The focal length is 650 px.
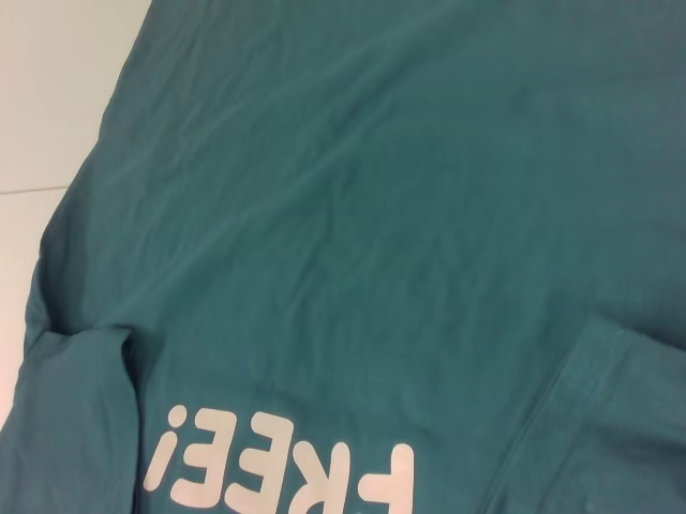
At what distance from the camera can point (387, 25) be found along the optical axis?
0.46 meters

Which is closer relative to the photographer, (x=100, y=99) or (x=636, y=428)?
(x=636, y=428)

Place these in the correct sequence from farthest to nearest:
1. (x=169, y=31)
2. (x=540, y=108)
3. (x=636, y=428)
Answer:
(x=169, y=31) > (x=540, y=108) > (x=636, y=428)

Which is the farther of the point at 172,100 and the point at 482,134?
the point at 172,100

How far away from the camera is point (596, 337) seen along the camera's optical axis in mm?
305

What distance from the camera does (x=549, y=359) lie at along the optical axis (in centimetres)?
31.1

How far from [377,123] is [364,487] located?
0.23 metres

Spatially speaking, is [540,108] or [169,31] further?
[169,31]

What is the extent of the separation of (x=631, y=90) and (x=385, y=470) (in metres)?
0.24

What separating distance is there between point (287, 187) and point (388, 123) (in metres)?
0.08

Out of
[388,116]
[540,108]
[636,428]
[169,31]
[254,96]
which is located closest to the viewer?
[636,428]

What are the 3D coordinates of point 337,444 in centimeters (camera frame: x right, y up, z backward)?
(-0.7, -9.8, -34.3)

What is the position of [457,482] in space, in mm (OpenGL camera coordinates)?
(50, -104, -305)

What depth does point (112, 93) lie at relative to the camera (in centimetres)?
58.6

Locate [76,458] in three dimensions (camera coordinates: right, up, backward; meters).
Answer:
(-0.169, -0.123, -0.405)

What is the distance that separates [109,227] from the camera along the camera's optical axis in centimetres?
50.5

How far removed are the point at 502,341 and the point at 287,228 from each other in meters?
0.16

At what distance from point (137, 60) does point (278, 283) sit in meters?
0.30

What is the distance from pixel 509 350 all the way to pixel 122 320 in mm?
271

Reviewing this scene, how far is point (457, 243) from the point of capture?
14.17 inches

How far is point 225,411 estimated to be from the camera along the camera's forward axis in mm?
384

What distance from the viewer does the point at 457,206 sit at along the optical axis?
37.1cm

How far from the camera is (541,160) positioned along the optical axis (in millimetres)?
359
